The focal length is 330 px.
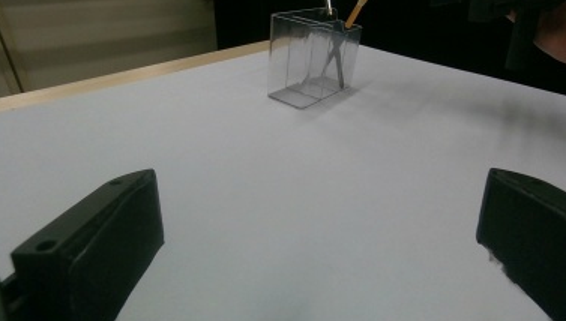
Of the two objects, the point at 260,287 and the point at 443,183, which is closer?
the point at 260,287

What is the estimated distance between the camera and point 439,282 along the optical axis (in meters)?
0.205

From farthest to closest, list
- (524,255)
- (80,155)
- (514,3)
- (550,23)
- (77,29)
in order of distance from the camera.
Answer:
(77,29)
(550,23)
(514,3)
(80,155)
(524,255)

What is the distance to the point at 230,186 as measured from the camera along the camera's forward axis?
0.265 metres

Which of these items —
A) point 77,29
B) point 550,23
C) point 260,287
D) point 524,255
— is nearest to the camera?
point 524,255

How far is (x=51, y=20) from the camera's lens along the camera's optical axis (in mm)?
1259

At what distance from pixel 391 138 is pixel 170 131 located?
0.234 meters

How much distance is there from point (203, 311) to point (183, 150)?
0.538 feet

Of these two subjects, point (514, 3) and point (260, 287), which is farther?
point (514, 3)

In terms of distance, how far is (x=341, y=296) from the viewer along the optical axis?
0.627 feet

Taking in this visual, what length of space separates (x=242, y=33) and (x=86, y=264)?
141.6 cm

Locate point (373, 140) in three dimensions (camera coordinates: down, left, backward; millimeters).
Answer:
(-22, -97, -350)

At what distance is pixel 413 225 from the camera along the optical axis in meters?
0.246

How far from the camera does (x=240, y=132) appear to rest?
0.341 m

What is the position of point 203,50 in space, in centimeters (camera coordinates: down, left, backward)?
(-64.3, 46.2, -189.9)

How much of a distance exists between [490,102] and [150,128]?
46.3 centimetres

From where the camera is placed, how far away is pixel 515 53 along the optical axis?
0.385 metres

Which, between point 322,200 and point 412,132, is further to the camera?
point 412,132

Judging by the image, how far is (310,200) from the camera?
26.1 centimetres

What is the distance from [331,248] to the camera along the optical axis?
0.726 feet

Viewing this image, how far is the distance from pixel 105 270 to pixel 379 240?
196 mm

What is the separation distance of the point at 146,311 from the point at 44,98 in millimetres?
378

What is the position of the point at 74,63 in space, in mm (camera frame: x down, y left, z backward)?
(-412, 886, -1385)
